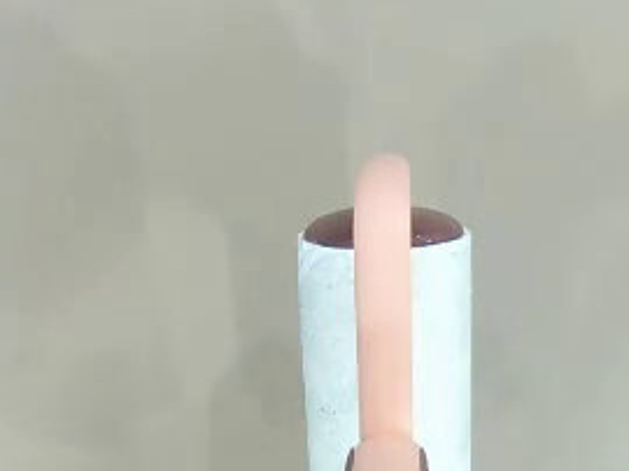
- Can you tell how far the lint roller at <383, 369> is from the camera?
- Maybe 16.5cm.
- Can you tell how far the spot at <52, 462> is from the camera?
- Maybe 28.1cm.
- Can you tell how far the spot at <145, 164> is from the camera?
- Maybe 28.4cm.
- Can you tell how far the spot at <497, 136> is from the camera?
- Maybe 32.4cm.
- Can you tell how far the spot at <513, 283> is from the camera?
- Maybe 33.1cm.
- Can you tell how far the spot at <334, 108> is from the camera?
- Maybe 30.3cm.
